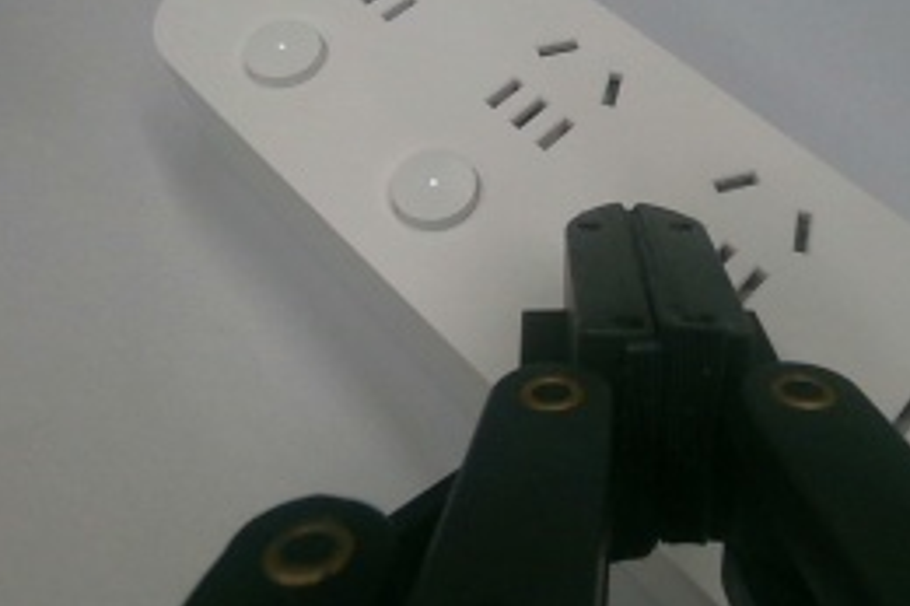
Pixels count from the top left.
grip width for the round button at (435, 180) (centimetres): 1.4
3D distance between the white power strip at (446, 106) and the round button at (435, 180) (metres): 0.017
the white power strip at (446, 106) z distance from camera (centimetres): 13.6
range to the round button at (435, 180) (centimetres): 12.7
